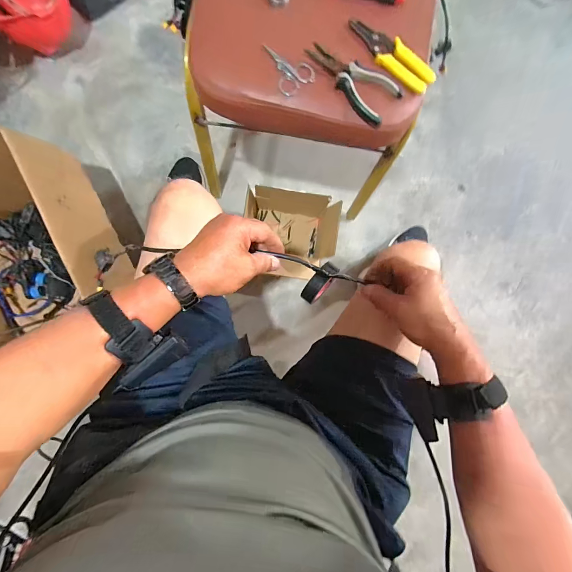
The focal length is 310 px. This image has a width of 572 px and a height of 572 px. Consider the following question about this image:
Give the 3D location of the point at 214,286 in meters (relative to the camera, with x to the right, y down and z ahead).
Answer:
(-0.072, 0.000, 0.316)

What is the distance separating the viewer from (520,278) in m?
0.929

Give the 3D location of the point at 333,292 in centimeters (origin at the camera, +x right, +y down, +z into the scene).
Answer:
(12.9, 1.8, 85.3)

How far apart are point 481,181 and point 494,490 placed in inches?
36.20

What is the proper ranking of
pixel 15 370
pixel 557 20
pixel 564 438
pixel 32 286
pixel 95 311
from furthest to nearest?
pixel 557 20, pixel 564 438, pixel 32 286, pixel 95 311, pixel 15 370

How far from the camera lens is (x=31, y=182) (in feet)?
1.850

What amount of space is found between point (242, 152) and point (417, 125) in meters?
0.560

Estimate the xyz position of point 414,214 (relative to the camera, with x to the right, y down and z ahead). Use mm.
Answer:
(387, -216, 941)

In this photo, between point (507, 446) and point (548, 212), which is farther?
point (548, 212)

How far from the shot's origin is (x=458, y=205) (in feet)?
3.089

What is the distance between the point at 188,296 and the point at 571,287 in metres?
1.149

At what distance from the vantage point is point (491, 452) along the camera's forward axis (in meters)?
0.298

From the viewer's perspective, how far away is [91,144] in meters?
0.866

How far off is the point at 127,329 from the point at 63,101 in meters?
0.951

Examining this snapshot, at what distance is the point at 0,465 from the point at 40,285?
29.17 inches

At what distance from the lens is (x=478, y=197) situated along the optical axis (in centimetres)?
94.3

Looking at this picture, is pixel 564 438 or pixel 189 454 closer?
pixel 189 454

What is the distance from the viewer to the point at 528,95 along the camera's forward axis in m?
0.957

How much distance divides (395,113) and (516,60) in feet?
2.793

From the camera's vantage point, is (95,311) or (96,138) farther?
(96,138)

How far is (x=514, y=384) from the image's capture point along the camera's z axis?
0.891 m

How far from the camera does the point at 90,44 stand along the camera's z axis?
2.954 feet

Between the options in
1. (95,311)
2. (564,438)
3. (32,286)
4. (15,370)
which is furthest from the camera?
(564,438)
